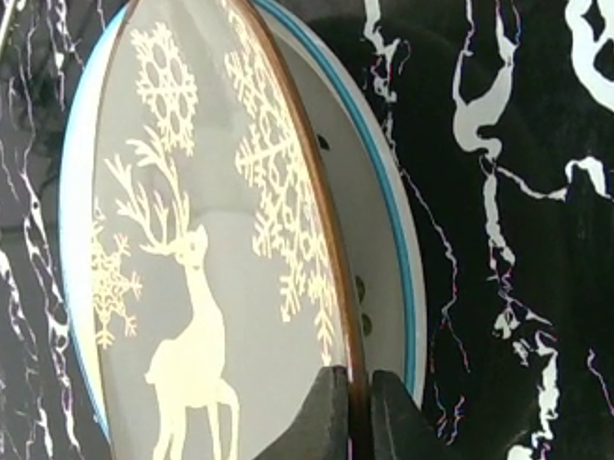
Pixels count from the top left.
At what distance from the camera does the spot at (461, 167) appear? (in cm) Leave out the unit.

21.4

At what distance from the camera does the spot at (568, 305) appear? (in cm) Leave out the unit.

19.2

At what distance from the camera does the spot at (613, 64) appear? (in cm) Leave out the unit.

18.0

At what distance from the camera does the spot at (528, 221) appear? (in cm) Leave out the unit.

19.9

At what distance from the camera does the spot at (195, 236) appear? (in cm) Leave out the unit.

24.9

